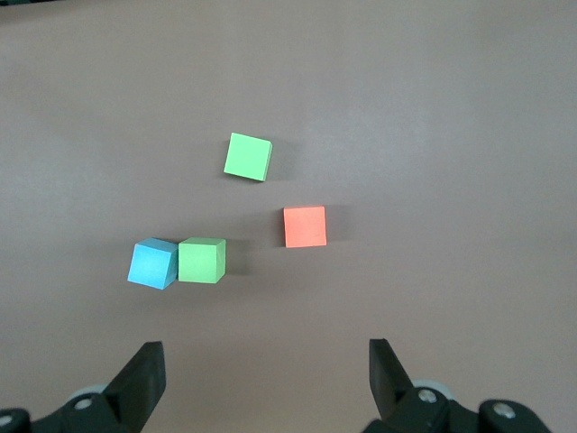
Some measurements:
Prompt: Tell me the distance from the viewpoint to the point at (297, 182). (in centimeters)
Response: 58.1 cm

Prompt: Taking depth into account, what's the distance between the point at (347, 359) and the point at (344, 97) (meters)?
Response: 0.444 m

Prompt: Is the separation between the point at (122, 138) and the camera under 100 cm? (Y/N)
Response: Y

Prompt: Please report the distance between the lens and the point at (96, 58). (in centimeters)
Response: 56.5 cm

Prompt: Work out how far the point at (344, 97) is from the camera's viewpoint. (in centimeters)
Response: 56.4 cm

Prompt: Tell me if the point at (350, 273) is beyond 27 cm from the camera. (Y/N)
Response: Y

